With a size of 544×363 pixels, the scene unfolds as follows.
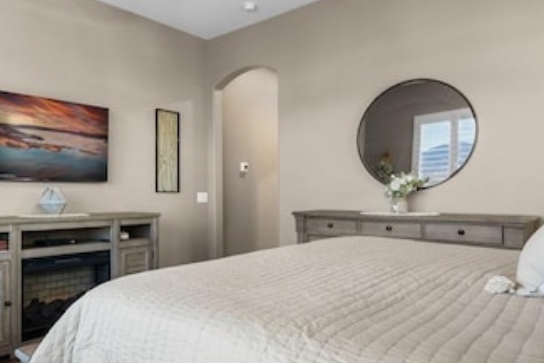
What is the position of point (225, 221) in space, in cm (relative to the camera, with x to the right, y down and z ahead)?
(-68, 54, 560)

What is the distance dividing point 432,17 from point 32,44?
3.19 metres

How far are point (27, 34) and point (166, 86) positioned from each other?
59.5 inches

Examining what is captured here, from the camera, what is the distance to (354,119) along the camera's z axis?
3.90 metres

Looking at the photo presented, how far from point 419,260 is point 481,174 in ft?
5.83

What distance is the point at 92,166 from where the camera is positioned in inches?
141

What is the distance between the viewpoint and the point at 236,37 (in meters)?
4.65

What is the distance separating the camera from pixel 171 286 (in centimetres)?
119

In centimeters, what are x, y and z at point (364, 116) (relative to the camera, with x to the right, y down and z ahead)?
(74, -56, 383)

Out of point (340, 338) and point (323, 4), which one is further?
point (323, 4)

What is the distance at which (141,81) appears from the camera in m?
4.11

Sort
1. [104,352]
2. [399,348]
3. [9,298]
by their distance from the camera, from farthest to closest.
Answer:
1. [9,298]
2. [104,352]
3. [399,348]

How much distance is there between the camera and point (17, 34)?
10.1ft

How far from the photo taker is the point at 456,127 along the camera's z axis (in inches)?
136

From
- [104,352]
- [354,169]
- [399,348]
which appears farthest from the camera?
[354,169]

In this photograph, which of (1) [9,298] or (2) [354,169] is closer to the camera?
(1) [9,298]

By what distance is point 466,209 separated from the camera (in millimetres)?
3416

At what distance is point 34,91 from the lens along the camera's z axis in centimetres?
319

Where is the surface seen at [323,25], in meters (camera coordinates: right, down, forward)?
(0.43, -1.43, 4.06)

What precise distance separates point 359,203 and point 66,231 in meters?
2.51

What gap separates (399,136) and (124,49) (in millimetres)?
2625

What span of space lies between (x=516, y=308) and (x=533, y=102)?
244 centimetres

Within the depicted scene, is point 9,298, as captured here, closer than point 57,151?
Yes
